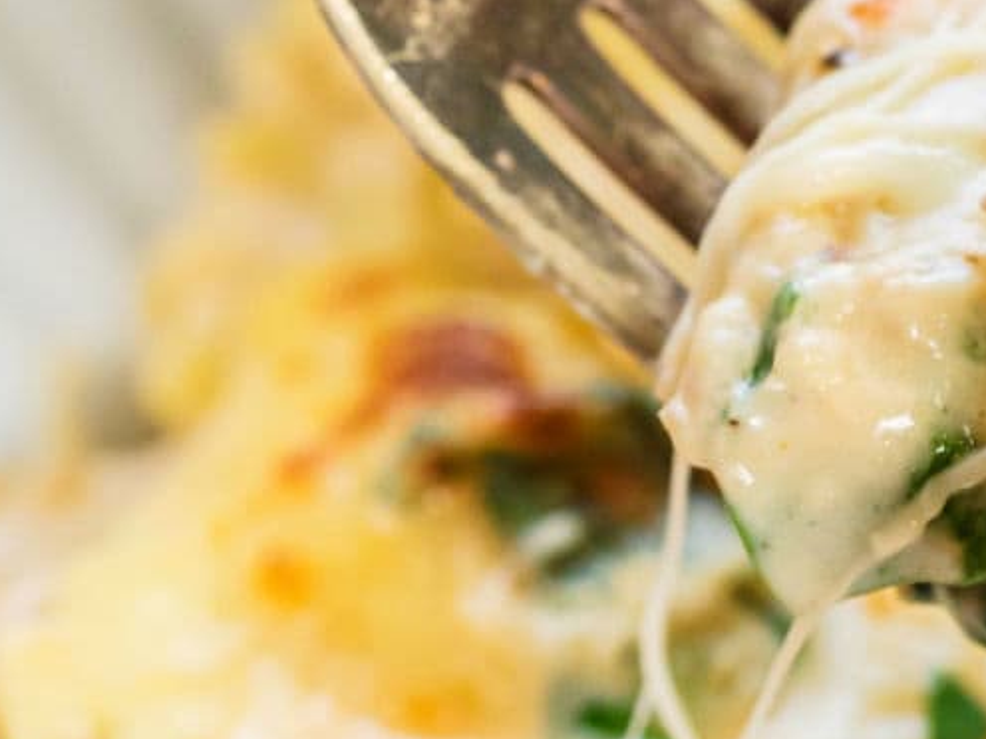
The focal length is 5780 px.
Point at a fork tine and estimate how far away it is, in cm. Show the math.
Pixel: (627, 138)
Endpoints: (555, 48), (708, 223)
Span in pixels = sqrt((708 - 555)^2 + (223 - 48)^2) = 232 px
Actual span ≈ 1.3 cm
Distance = focal length * actual span / span in pixels = 5780 * 1.3 / 232 = 32.4 cm
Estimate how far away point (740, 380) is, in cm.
30.6
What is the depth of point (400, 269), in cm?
37.0
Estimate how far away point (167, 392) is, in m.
0.367
